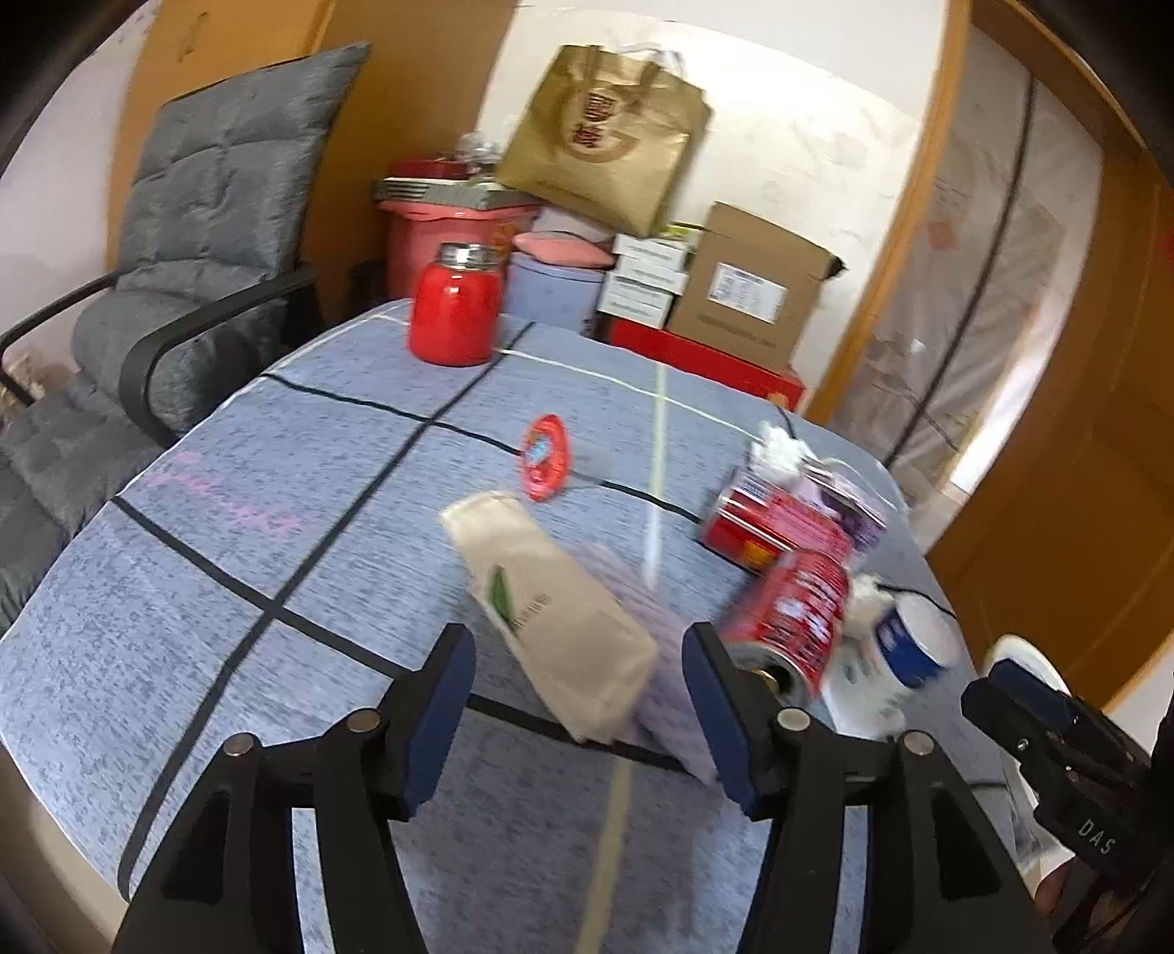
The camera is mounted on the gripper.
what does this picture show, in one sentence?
it shows a two-fingered gripper over a cloth-covered table scattered with packets, cans and containers in a room.
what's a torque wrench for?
it tightens a bolt or nut to a set amount of torque so it isn't too loose or too tight.
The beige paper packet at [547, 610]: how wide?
approximately 0.037 metres
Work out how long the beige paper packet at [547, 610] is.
approximately 0.091 metres
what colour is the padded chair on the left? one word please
grey
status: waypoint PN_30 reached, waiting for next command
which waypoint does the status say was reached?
waypoint PN_30
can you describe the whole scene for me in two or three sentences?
a black gripper with blue pads reaches over a table covered in a bluish cloth with dark and light lines. a cream packet lies near the jaws, with cans and other clutter to the right and a bottle, boxes and a shiny bag towards the back. there's a cushioned armchair on the left and a wooden door on the right.
